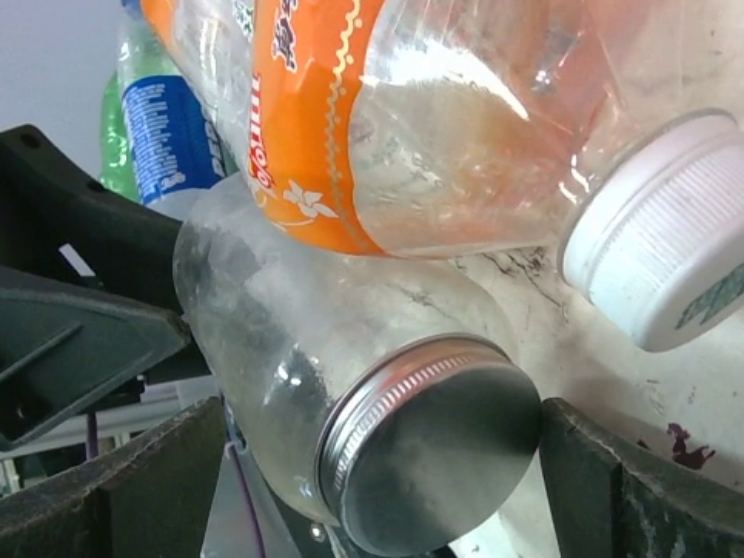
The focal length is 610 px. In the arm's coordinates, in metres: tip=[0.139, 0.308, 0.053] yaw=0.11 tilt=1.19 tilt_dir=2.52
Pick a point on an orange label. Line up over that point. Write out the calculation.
Orange label: pixel (316, 8)
Spot straight below the gripper: (512, 389)
Offset right in the image ≈ 0.040 m, after correcting for the viewing angle (in raw pixels, the point is left of the landing spot)
Offset up in the image ≈ 0.078 m
Image right, in the arm's axes = (cos(yaw), sin(yaw)) = (cos(0.11), sin(0.11)) = (0.994, 0.110)
Image up, in the arm's axes = (-sin(yaw), cos(yaw)) = (-0.110, 0.994)
Move = offset right * image right + offset up * image up = 0.040 * (0.994, 0.110) + 0.078 * (-0.110, 0.994) = (0.031, 0.082) m
New position = tip + move = (0.139, 0.308) + (0.031, 0.082) = (0.170, 0.390) m
Length of the move = sqrt(0.031^2 + 0.082^2) = 0.088 m
Lined up before the move (within 0.02 m)? 0.088 >= 0.02, so no
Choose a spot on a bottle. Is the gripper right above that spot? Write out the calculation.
Bottle: pixel (388, 415)
Spot straight below the gripper: (512, 389)
Offset right in the image ≈ 0.028 m, after correcting for the viewing angle (in raw pixels, the point is left of the landing spot)
Offset up in the image ≈ 0.011 m, after correcting for the viewing angle (in raw pixels, the point is below the landing spot)
Image right, in the arm's axes = (cos(yaw), sin(yaw)) = (cos(0.11), sin(0.11)) = (0.994, 0.110)
Image up, in the arm's axes = (-sin(yaw), cos(yaw)) = (-0.110, 0.994)
Move = offset right * image right + offset up * image up = 0.028 * (0.994, 0.110) + 0.011 * (-0.110, 0.994) = (0.027, 0.014) m
New position = tip + move = (0.139, 0.308) + (0.027, 0.014) = (0.166, 0.322) m
Length of the move = sqrt(0.027^2 + 0.014^2) = 0.030 m
Lined up (within 0.02 m)? 0.030 >= 0.02, so no
